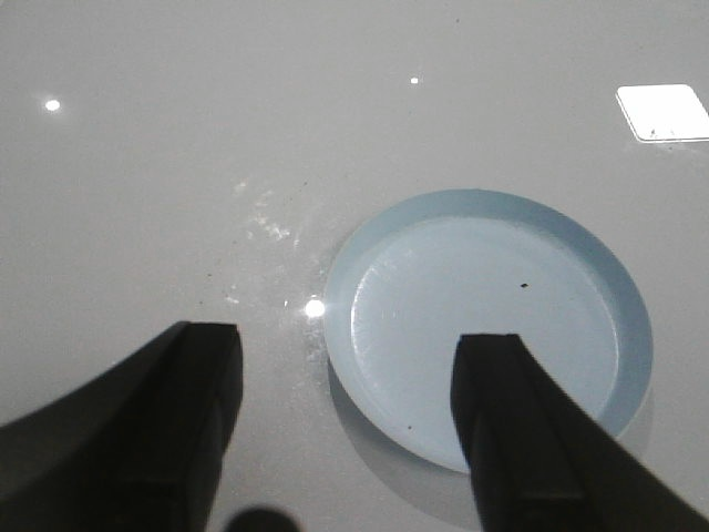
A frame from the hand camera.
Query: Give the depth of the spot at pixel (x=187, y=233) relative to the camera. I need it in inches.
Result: 14.9
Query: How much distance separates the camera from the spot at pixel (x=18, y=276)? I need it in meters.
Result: 0.360
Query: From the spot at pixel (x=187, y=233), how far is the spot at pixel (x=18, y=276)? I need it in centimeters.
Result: 11.0
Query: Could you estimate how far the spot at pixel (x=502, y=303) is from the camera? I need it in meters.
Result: 0.338
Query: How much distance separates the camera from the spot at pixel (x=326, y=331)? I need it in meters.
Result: 0.315
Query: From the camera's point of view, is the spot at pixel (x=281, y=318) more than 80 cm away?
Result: No.
